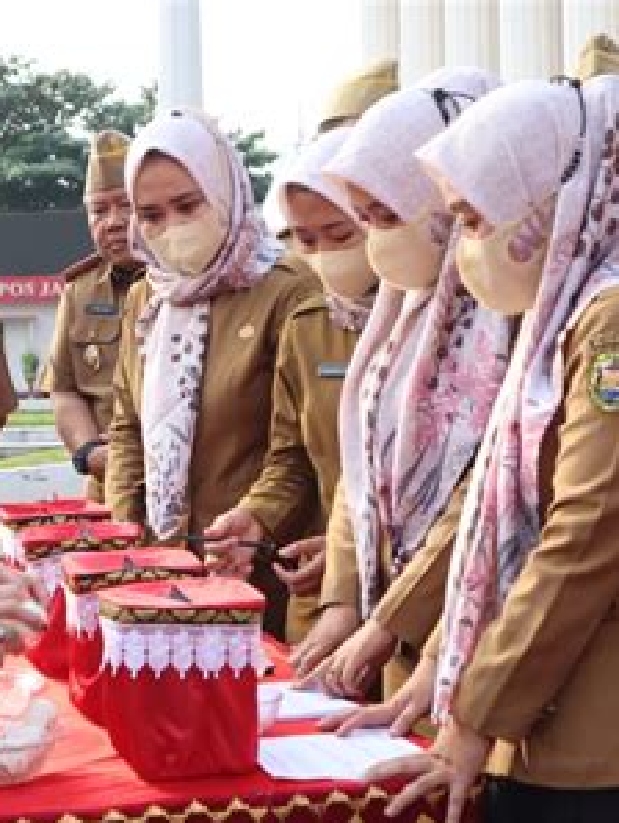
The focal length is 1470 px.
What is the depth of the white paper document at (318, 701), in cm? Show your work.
Endpoints: (284, 688), (357, 706)
Physical size ≈ 11.9 cm
Size in pixels = √((357 - 284)² + (706 - 688)²) = 75 px
Distance = focal length × physical size / size in pixels = 1470 × 11.9 / 75 = 233.2 cm
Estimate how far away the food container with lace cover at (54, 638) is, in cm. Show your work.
Endpoints: (126, 522), (46, 676)
Physical size ≈ 30.8 cm
Size in pixels = √((126 - 46)² + (676 - 522)²) = 174 px
Distance = focal length × physical size / size in pixels = 1470 × 30.8 / 174 = 260.2 cm
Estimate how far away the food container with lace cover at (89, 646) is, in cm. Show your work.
Endpoints: (187, 550), (80, 712)
Physical size ≈ 29.8 cm
Size in pixels = √((187 - 80)² + (712 - 550)²) = 194 px
Distance = focal length × physical size / size in pixels = 1470 × 29.8 / 194 = 225.8 cm
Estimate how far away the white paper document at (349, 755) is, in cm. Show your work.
Endpoints: (256, 760), (421, 748)
Physical size ≈ 22.9 cm
Size in pixels = √((421 - 256)² + (760 - 748)²) = 165 px
Distance = focal length × physical size / size in pixels = 1470 × 22.9 / 165 = 204.0 cm
